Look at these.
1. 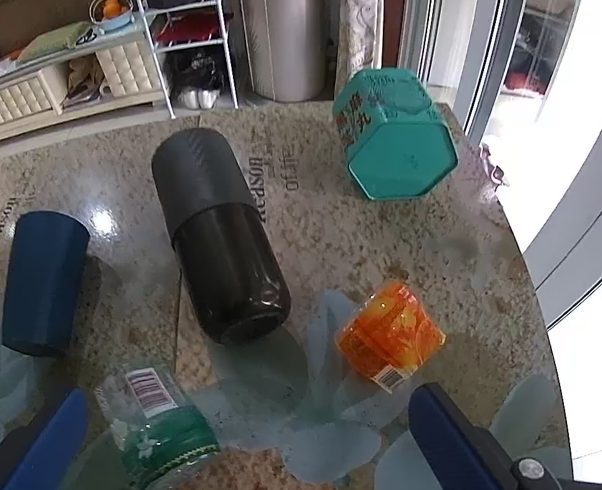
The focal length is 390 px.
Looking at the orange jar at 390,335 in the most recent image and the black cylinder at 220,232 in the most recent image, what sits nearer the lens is the orange jar.
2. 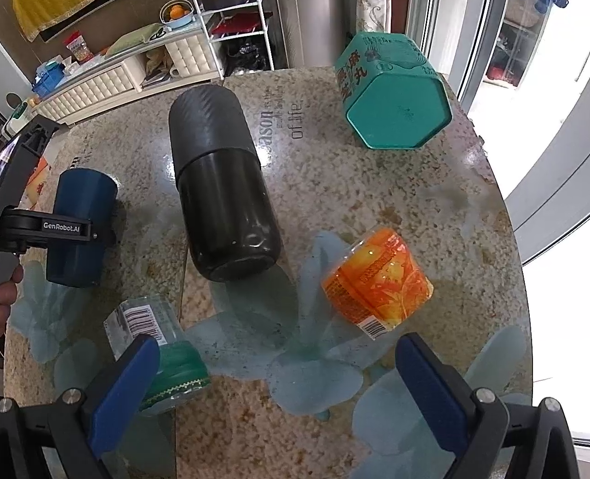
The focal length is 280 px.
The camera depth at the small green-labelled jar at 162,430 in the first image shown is 19 centimeters.
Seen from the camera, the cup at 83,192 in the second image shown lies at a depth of 22 centimeters.
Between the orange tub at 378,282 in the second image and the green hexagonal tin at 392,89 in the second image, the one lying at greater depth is the green hexagonal tin.
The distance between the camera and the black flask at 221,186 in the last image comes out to 19 centimeters.
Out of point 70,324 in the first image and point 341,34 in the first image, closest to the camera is point 70,324 in the first image.
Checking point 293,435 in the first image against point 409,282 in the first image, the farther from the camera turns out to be point 409,282 in the first image.
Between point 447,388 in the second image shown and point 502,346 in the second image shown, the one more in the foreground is point 447,388 in the second image shown.
